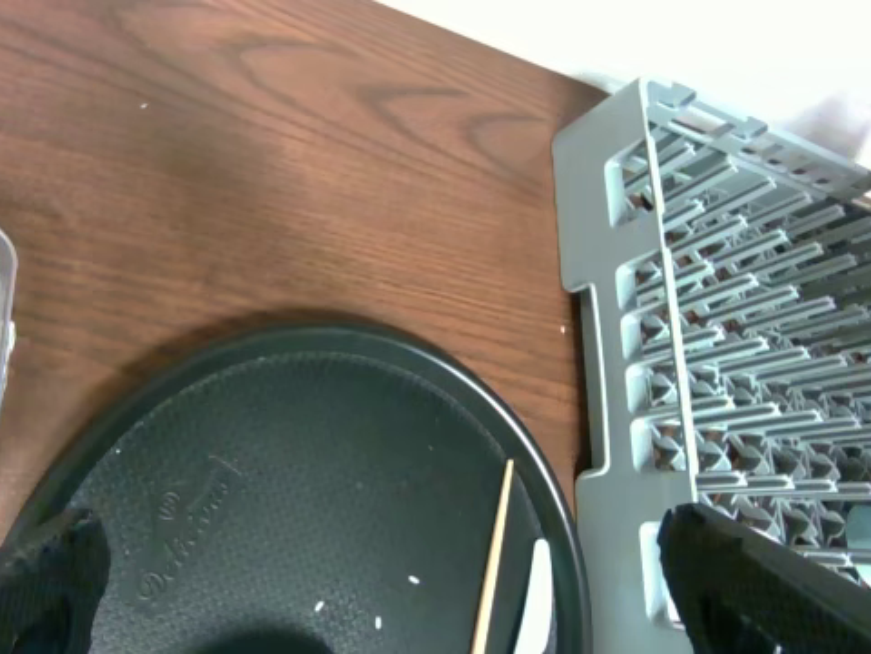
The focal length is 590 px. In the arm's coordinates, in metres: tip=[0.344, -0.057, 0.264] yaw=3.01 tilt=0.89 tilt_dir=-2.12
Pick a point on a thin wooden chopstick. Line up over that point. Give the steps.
Thin wooden chopstick: pixel (505, 489)
Spot straight below the gripper: (166, 529)
Error right in the image ≈ 0.225 m
Error up in the image ≈ 0.030 m
Image right, in the arm's axes = (cos(yaw), sin(yaw)) = (cos(3.01), sin(3.01)) = (-0.991, 0.131)
Image up, in the arm's axes = (-sin(yaw), cos(yaw)) = (-0.131, -0.991)
Move = error right × image right + error up × image up = 0.225 × (-0.991, 0.131) + 0.030 × (-0.131, -0.991) = (-0.227, 0.000) m
Target = tip + move = (0.344, -0.057) + (-0.227, 0.000) = (0.117, -0.057) m
Distance to move = √((-0.227)² + 0.000²) = 0.227 m
Already lined up (within 0.02 m)? 0.227 ≥ 0.02, so no
